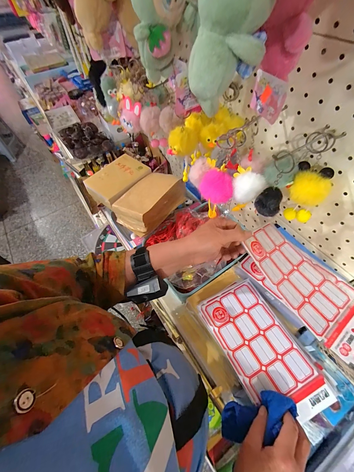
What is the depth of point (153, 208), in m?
0.582
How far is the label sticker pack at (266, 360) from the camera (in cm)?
41.2
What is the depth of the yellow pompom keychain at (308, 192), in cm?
36.2
